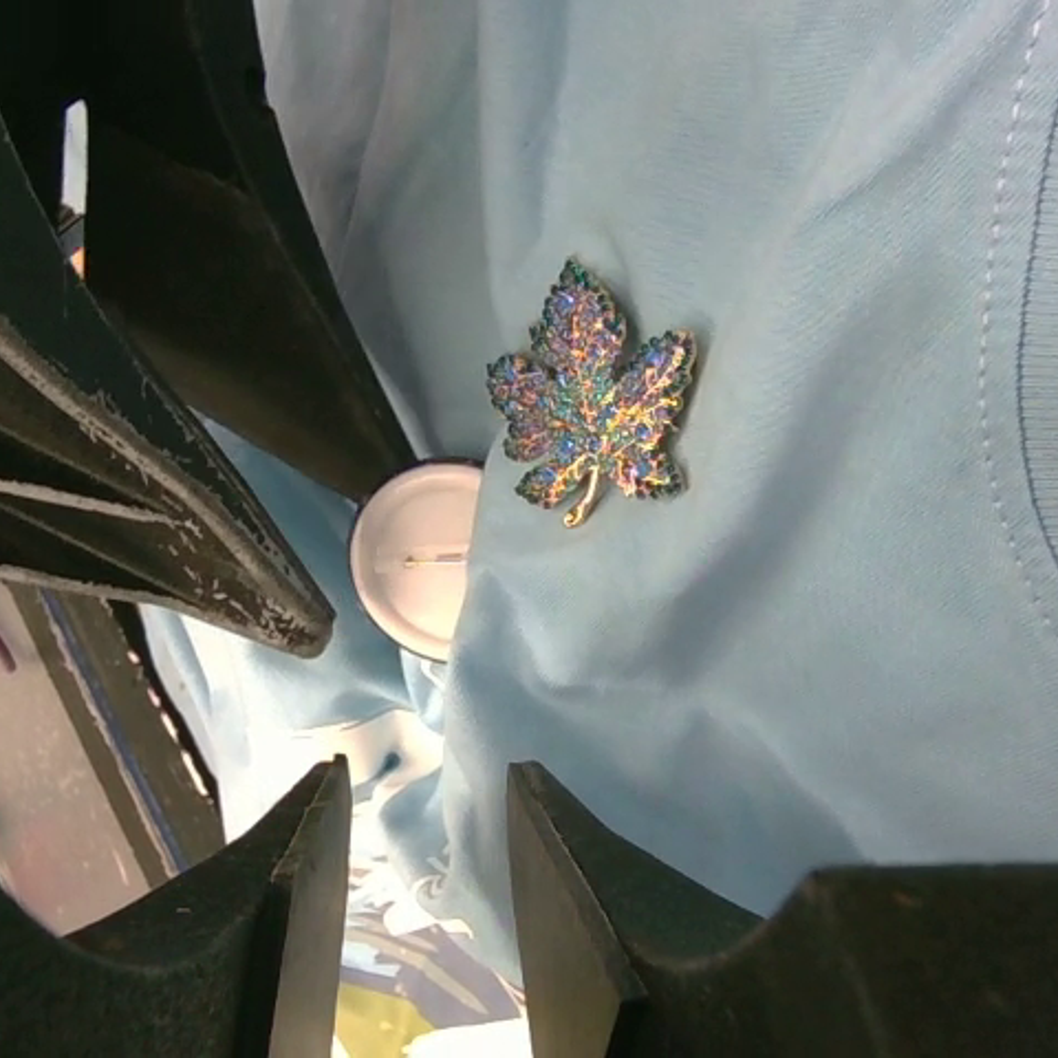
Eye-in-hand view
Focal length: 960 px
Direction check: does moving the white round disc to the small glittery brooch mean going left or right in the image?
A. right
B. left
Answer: A.
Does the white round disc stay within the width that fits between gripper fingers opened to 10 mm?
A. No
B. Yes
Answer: A.
